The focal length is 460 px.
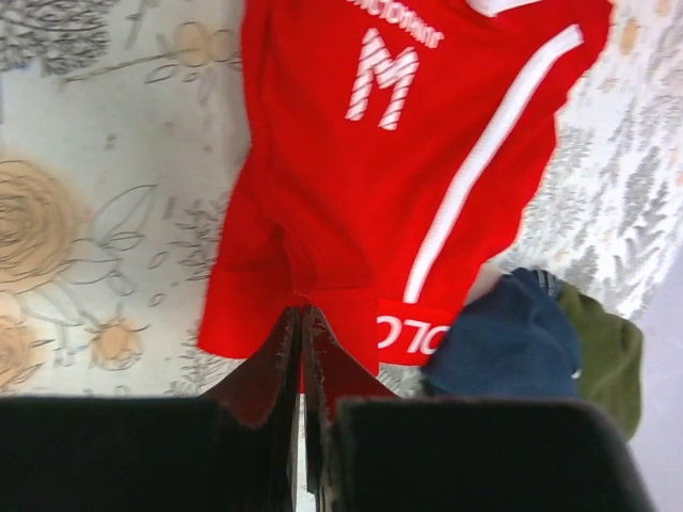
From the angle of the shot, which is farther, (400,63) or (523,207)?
(523,207)

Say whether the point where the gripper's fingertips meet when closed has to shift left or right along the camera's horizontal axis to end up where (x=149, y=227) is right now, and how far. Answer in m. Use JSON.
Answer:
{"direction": "left", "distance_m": 0.052}

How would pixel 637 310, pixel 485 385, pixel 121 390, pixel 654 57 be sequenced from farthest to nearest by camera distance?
pixel 637 310
pixel 654 57
pixel 485 385
pixel 121 390

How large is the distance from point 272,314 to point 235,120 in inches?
2.85

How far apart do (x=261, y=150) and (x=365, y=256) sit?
0.056 metres

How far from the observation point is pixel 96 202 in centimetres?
13.7

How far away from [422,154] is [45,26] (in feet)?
0.458

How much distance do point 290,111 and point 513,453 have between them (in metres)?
0.139

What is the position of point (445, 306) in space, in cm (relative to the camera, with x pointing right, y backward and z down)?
(5.3, -24.2, 2.6)

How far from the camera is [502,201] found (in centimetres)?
22.0

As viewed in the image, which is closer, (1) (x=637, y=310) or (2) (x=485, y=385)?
(2) (x=485, y=385)

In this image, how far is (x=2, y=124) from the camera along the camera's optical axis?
11.6cm

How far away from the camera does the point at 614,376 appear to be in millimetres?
320

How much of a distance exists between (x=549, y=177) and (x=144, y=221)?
249 millimetres

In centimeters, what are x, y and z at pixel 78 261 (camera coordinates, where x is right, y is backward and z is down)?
(-8.4, -14.0, 0.2)

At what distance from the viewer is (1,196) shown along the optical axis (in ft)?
0.397

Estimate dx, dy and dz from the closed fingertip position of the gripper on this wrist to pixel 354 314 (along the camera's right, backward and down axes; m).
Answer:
(0.018, -0.026, 0.002)

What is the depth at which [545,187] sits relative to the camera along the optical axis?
11.85 inches

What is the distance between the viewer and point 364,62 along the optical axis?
161mm

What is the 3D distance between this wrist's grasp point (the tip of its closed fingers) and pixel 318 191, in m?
0.045

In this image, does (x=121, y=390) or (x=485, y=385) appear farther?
(x=485, y=385)

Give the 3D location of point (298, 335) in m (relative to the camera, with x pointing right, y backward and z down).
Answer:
(-0.011, -0.116, 0.020)

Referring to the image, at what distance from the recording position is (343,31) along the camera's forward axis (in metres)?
0.152

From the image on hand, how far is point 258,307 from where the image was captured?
0.569 ft

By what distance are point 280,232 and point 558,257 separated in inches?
10.07

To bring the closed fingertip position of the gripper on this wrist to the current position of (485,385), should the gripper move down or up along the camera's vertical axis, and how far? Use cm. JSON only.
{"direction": "down", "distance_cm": 5.2}

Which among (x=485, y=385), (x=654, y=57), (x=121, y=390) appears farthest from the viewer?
(x=654, y=57)
